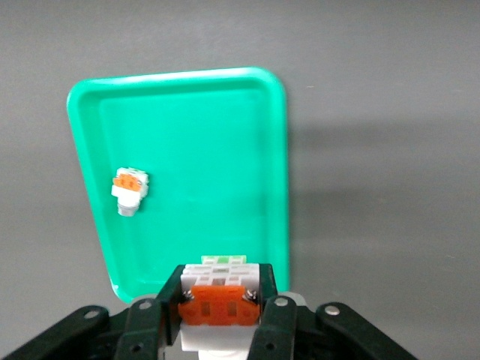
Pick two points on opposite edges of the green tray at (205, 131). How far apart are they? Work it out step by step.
Real size ~ 26.5 cm
Edge pixels: (87, 192), (287, 177)
Size in pixels = sqrt((287 - 87)**2 + (192 - 177)**2) = 201 px
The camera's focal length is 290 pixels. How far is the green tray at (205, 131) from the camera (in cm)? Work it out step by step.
Depth = focal length * real size / size in pixels = 290 * 26.5 / 201 = 38.2 cm
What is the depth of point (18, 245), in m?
0.46
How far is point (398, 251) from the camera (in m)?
0.40
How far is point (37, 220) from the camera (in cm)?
44.4
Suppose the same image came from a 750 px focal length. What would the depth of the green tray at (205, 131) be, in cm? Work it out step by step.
Depth = focal length * real size / size in pixels = 750 * 26.5 / 201 = 98.9 cm
